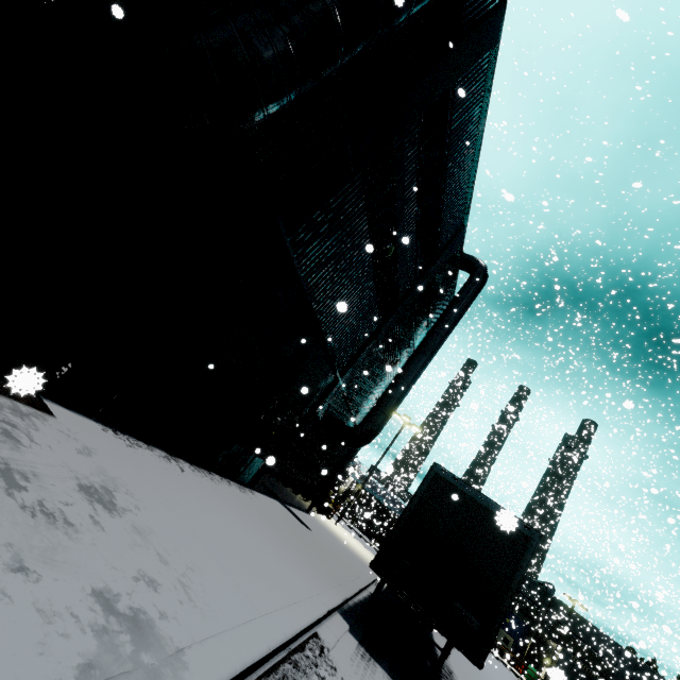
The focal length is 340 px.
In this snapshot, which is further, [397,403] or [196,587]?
[397,403]

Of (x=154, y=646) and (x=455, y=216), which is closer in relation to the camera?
(x=154, y=646)

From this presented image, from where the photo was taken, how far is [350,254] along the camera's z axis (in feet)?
32.9

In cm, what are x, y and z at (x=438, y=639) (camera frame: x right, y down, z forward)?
(464, 1412, 1605)

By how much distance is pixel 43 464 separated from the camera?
3.42m

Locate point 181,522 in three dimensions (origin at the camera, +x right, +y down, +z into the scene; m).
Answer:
(-2.22, 2.54, 4.74)

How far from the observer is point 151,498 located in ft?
15.4

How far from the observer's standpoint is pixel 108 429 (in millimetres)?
5910

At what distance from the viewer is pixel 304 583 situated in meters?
6.60

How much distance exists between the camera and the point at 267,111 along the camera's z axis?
12.9 feet

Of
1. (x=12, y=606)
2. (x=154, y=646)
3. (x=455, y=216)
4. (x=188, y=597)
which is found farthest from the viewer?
(x=455, y=216)

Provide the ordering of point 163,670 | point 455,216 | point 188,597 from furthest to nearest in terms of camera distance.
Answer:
point 455,216 → point 188,597 → point 163,670

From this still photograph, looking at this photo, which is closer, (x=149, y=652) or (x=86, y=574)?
(x=149, y=652)

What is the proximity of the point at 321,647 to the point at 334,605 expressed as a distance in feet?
5.45

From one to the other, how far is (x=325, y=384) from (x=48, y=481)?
986 cm

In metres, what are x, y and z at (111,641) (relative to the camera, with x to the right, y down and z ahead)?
(-1.51, 1.99, 2.24)

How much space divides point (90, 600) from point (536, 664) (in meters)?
59.7

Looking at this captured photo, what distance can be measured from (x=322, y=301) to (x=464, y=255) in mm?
12379

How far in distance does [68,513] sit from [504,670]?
40.4 metres

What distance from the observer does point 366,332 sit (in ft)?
44.5

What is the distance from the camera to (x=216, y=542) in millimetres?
5102

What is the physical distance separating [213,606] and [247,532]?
343cm

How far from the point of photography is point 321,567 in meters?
9.00
